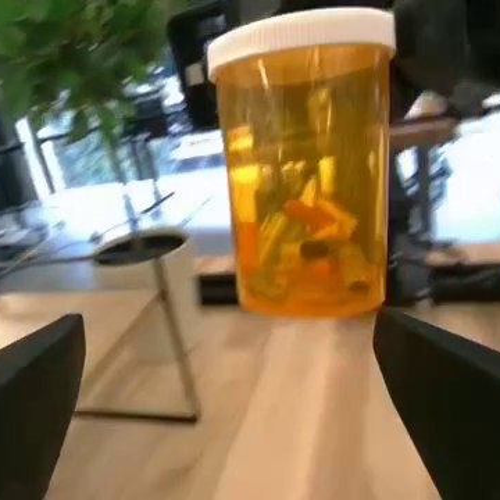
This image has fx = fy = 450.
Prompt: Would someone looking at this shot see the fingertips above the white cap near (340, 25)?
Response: No.

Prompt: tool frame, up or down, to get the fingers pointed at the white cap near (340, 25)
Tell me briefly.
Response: Move up.

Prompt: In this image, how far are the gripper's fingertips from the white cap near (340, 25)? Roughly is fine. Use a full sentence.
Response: The separation between the fingertips and the white cap near (340, 25) measures 3 in.

